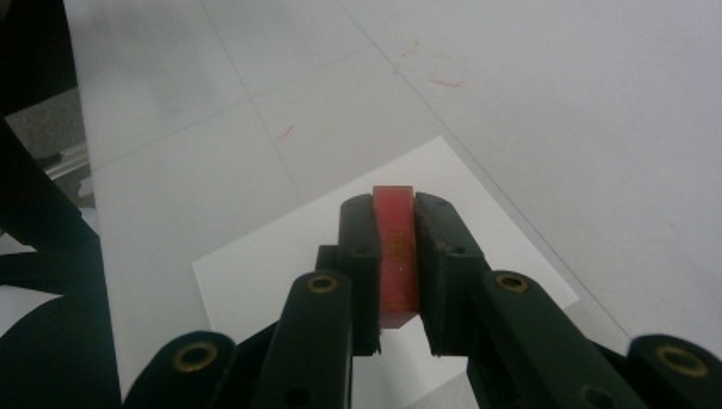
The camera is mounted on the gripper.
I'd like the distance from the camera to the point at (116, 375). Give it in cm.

17.8 centimetres

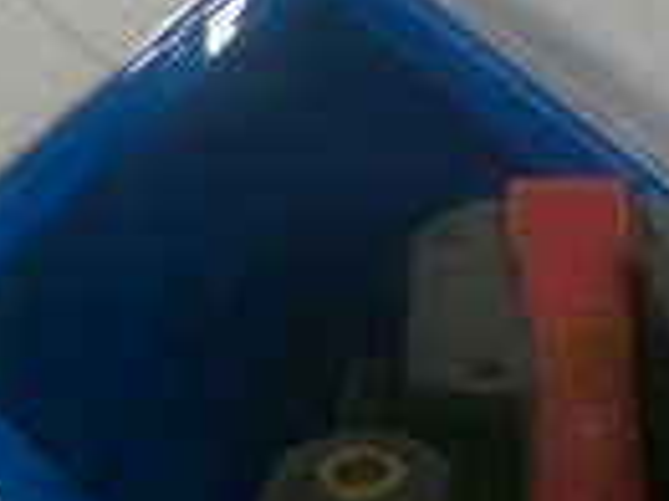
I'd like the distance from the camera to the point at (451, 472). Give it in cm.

7.2 centimetres

